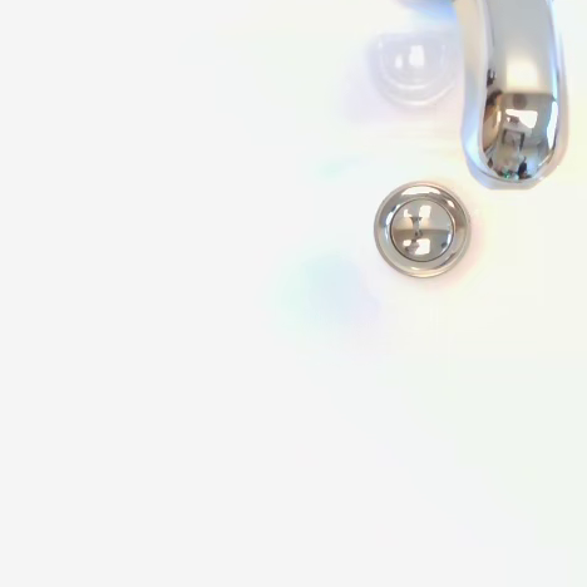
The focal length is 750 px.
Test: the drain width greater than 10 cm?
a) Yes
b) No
b)
